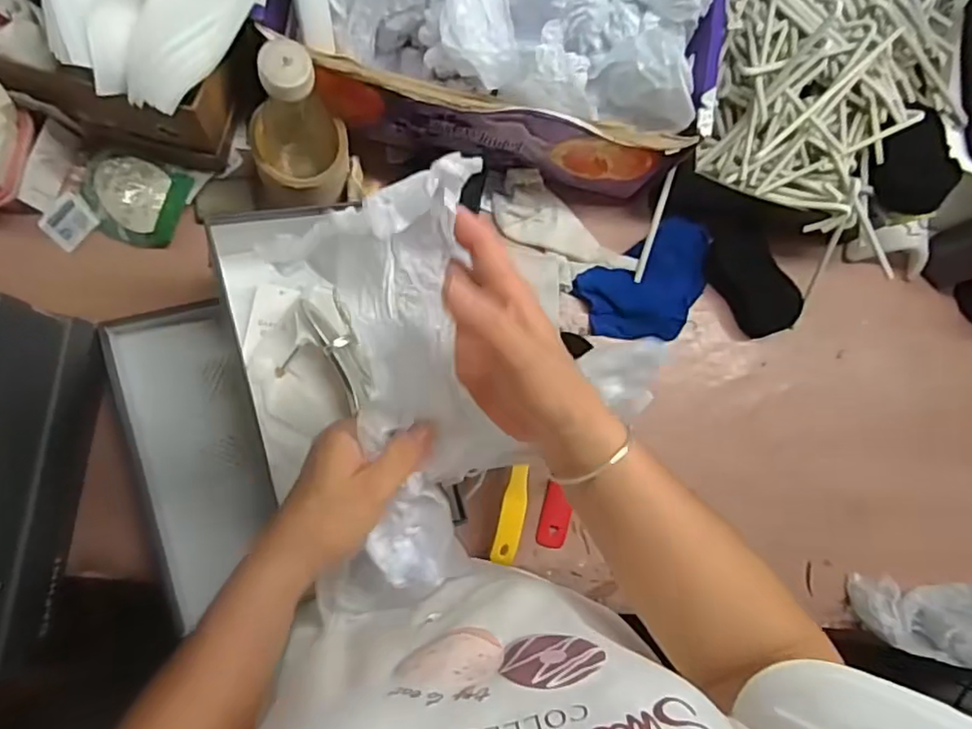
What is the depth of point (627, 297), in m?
0.671
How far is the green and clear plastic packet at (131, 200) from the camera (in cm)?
60.1
